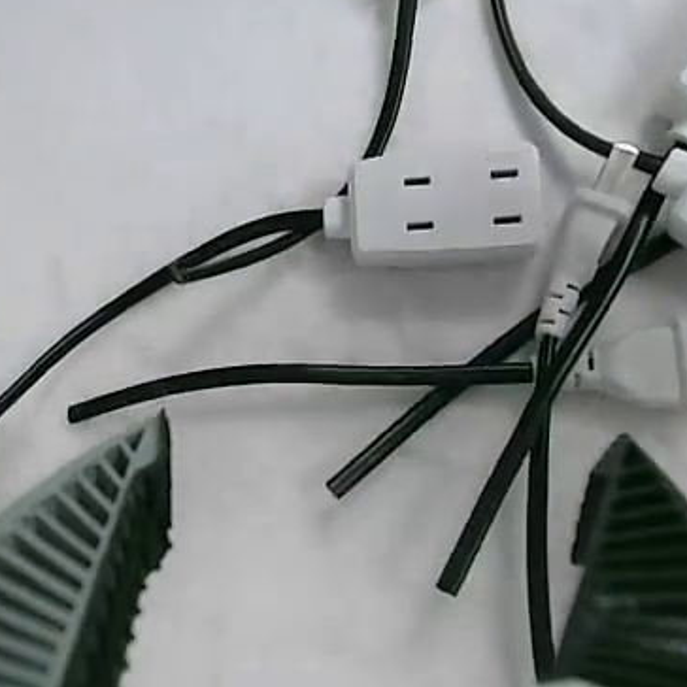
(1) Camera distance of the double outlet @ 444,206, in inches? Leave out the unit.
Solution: 8.2
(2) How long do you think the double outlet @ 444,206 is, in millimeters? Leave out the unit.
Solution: 52
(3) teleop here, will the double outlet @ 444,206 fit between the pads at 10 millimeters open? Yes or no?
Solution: no
